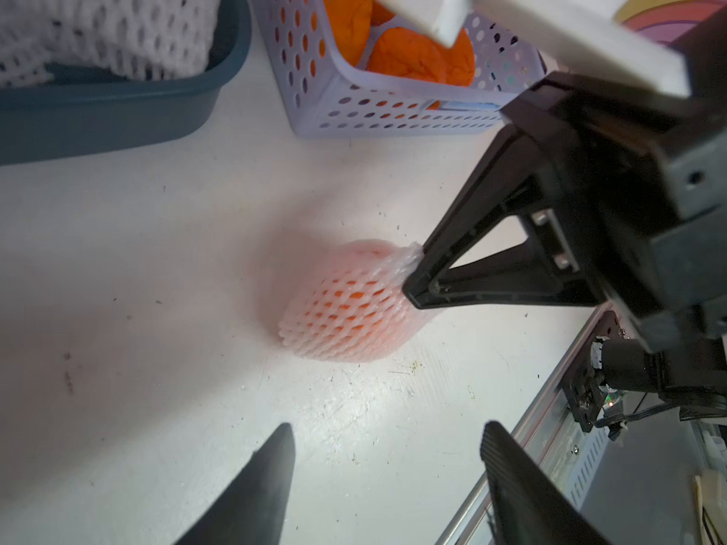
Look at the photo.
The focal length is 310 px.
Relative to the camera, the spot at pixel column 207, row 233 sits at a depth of 7.3 inches.
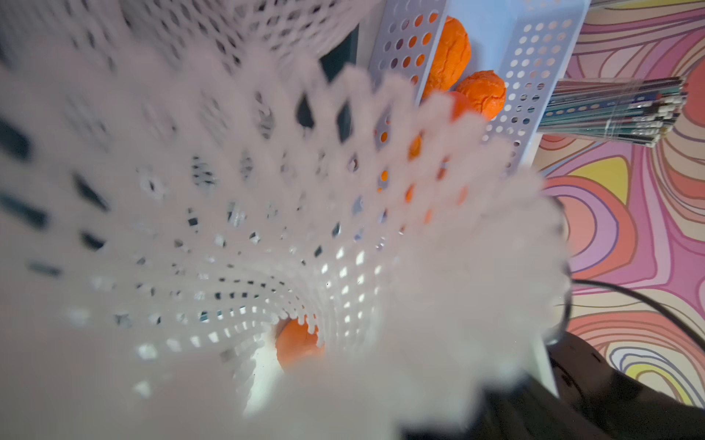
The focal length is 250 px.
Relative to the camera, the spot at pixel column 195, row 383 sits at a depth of 2.9 inches.
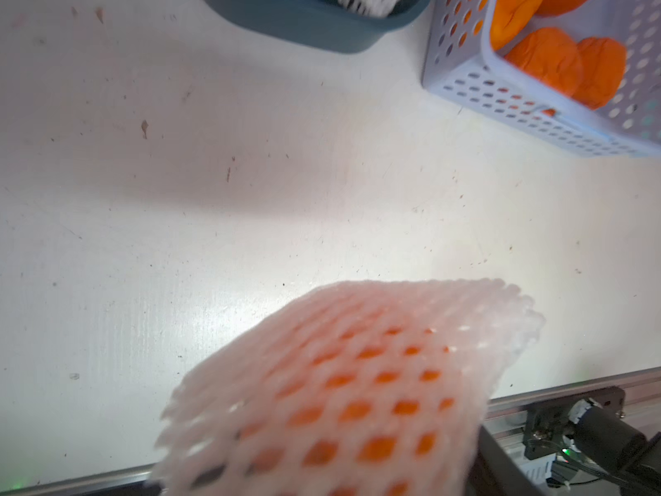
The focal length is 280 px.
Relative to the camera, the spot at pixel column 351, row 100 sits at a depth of 8.8 inches.
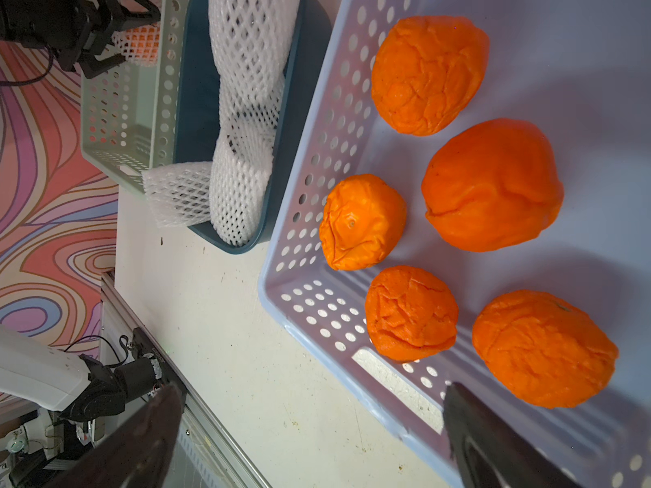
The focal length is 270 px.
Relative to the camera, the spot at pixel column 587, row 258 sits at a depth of 7.0 inches.
